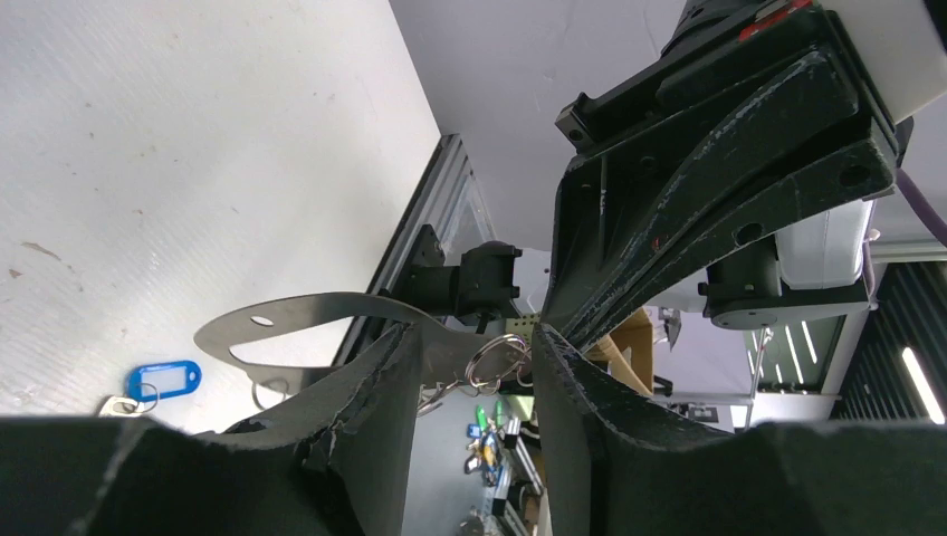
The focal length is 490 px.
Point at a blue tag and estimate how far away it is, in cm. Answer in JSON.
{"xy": [172, 379], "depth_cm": 31.3}
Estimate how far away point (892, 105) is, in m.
0.155
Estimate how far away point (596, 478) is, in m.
0.064
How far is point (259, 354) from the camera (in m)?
0.385
